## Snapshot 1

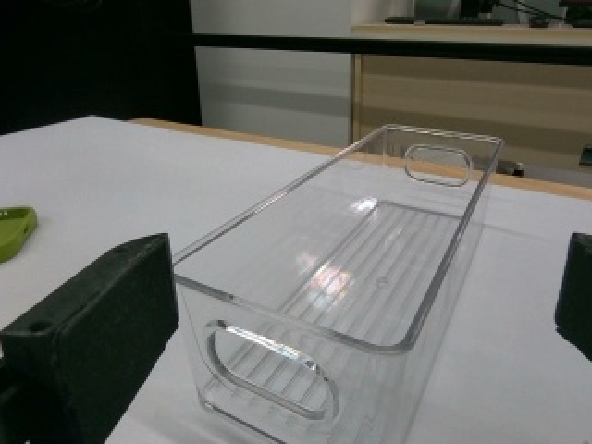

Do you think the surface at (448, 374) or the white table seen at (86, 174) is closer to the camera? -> surface at (448, 374)
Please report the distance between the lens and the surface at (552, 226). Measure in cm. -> 31.9
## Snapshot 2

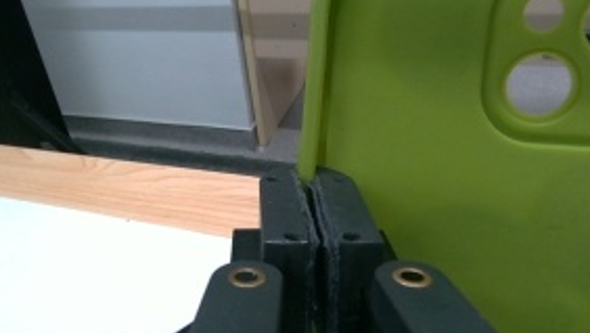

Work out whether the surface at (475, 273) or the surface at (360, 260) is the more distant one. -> surface at (475, 273)
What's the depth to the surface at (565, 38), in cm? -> 10.7
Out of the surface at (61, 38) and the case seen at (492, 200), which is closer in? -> case seen at (492, 200)
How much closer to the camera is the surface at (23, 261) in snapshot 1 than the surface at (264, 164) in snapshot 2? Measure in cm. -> 119.4
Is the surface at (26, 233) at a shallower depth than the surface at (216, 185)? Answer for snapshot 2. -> yes
